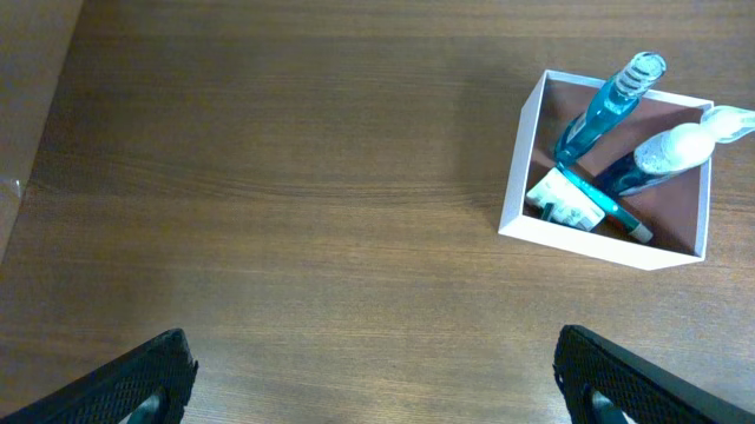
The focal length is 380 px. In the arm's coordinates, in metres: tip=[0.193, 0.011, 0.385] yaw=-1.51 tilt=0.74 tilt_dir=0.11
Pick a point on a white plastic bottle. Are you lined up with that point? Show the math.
White plastic bottle: pixel (677, 148)
Spot straight below the gripper: (394, 329)
Error right in the picture ≈ 0.294 m
Error up in the picture ≈ 0.181 m
Picture right, in the arm's axes = (cos(yaw), sin(yaw)) = (cos(-1.51), sin(-1.51)) = (0.061, -0.998)
Picture up, in the arm's axes = (-sin(yaw), cos(yaw)) = (0.998, 0.061)
Move = error right * picture right + error up * picture up = 0.294 * (0.061, -0.998) + 0.181 * (0.998, 0.061) = (0.199, -0.282) m
New position = tip + move = (0.193, 0.011) + (0.199, -0.282) = (0.392, -0.271) m
Distance to move = sqrt(0.199^2 + (-0.282)^2) = 0.345 m
Lined up (within 0.02 m)? 0.345 >= 0.02, so no
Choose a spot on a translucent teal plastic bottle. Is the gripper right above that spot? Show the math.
Translucent teal plastic bottle: pixel (615, 101)
Spot straight below the gripper: (394, 329)
Error right in the picture ≈ 0.234 m
Error up in the picture ≈ 0.230 m
Picture right, in the arm's axes = (cos(yaw), sin(yaw)) = (cos(-1.51), sin(-1.51)) = (0.061, -0.998)
Picture up, in the arm's axes = (-sin(yaw), cos(yaw)) = (0.998, 0.061)
Move = error right * picture right + error up * picture up = 0.234 * (0.061, -0.998) + 0.230 * (0.998, 0.061) = (0.244, -0.220) m
New position = tip + move = (0.193, 0.011) + (0.244, -0.220) = (0.437, -0.209) m
Distance to move = sqrt(0.244^2 + (-0.220)^2) = 0.329 m
Lined up (within 0.02 m)? 0.329 >= 0.02, so no
